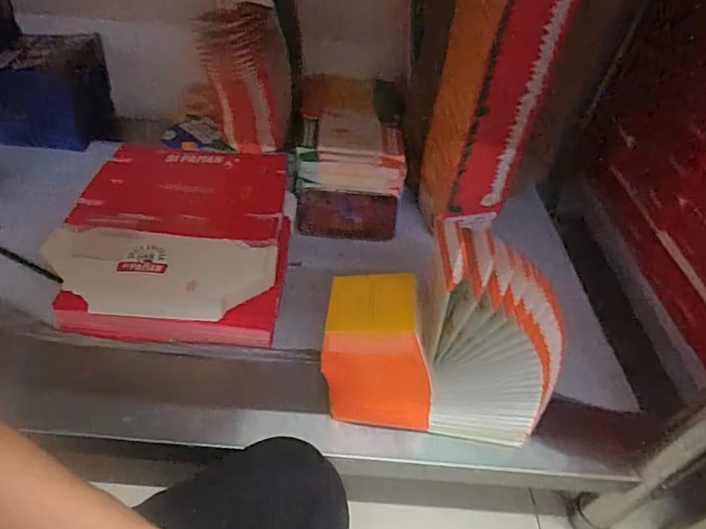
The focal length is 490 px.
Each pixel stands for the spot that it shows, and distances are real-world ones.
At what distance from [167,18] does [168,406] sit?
63.6cm

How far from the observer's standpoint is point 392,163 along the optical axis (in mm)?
798

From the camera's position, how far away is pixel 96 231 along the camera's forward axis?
0.657 m

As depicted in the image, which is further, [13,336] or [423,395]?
[13,336]

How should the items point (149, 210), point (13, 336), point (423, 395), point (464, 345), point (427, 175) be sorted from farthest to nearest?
point (427, 175)
point (149, 210)
point (13, 336)
point (423, 395)
point (464, 345)

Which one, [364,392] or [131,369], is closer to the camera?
[364,392]

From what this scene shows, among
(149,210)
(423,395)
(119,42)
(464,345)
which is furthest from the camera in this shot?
(119,42)

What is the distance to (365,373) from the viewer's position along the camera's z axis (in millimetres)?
533

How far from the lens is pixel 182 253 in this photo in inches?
25.07

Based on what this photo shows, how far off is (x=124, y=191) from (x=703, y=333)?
0.921 meters

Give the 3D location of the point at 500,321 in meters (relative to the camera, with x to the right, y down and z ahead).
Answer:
(0.129, 0.050, 0.452)

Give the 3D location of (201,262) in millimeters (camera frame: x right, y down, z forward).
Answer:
(-197, -3, 627)

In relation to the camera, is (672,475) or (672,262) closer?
(672,475)

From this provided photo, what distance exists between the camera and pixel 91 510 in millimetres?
354

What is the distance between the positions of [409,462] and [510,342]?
19.2 cm

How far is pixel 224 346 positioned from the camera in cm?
62.3

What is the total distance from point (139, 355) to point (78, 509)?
0.276 metres

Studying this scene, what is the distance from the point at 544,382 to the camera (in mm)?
509

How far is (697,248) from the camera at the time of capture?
2.687 feet

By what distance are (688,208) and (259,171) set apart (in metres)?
0.663

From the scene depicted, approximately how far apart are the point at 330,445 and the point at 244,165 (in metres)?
0.474

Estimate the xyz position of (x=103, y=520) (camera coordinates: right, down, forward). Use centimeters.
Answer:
(-18.6, 19.1, 35.3)

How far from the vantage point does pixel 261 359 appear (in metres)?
0.626
